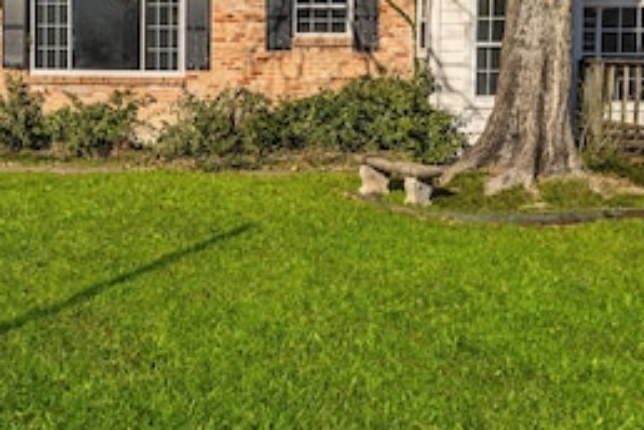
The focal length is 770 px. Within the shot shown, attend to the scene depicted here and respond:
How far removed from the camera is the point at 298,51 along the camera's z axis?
11.9 m

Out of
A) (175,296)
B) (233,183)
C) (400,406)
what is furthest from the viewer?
(233,183)

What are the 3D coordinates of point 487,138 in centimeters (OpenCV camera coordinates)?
(199, -96, 946)

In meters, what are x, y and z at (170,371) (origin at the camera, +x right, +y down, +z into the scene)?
(-0.79, 0.79, 4.06)

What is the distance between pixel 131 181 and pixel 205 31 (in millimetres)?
3483

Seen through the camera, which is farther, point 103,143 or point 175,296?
point 103,143

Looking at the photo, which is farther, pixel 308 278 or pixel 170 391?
pixel 308 278

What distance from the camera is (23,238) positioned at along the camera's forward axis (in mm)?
6588

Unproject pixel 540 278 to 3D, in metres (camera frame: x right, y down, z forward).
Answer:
(1.58, 0.43, 5.89)

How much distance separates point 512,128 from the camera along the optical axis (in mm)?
9206

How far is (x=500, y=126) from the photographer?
9.37 meters

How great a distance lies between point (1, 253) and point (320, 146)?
5852 millimetres

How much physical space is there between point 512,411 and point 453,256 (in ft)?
8.89

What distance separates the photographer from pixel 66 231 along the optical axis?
6.88 meters

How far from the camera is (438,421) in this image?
3.67 m

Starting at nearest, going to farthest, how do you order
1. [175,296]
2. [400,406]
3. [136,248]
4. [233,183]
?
[400,406], [175,296], [136,248], [233,183]

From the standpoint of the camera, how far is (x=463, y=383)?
4.07m

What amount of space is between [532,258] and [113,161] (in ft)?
22.4

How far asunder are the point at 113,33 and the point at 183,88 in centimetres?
149

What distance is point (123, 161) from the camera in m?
11.2

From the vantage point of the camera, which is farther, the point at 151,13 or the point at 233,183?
the point at 151,13

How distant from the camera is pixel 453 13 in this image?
11766 millimetres

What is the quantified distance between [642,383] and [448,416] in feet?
3.71
